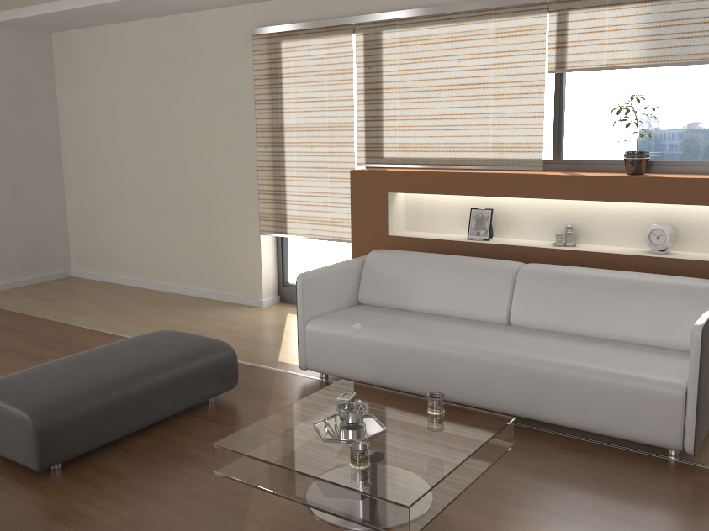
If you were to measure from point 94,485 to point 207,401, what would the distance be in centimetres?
103

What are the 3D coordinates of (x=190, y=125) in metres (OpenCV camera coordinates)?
(-1.45, -1.24, 6.55)

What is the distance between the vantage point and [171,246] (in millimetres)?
6946

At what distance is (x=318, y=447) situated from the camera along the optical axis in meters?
2.92

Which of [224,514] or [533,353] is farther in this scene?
[533,353]

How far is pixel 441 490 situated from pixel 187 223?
4.54 m

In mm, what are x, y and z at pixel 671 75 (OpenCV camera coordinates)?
(1917, -1153, 4559)

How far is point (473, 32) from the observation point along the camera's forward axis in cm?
493

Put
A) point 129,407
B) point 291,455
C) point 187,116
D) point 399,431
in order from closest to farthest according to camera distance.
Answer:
point 291,455
point 399,431
point 129,407
point 187,116

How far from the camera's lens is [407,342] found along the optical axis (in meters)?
4.11

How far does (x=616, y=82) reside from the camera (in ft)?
15.6

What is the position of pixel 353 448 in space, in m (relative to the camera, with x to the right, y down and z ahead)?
(0.00, 0.68, 2.78)

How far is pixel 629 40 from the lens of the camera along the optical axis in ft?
14.5

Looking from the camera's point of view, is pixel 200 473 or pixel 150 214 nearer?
pixel 200 473

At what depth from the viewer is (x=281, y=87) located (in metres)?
5.90

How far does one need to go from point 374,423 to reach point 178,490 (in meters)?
0.90

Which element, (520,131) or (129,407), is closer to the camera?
(129,407)

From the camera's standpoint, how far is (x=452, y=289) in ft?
15.0

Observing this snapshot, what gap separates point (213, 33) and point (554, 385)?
166 inches

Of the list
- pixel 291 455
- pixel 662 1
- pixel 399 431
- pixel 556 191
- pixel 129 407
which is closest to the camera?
pixel 291 455

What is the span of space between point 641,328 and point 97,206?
5492 mm

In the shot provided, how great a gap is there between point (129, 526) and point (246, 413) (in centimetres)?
119

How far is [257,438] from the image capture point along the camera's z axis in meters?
3.01
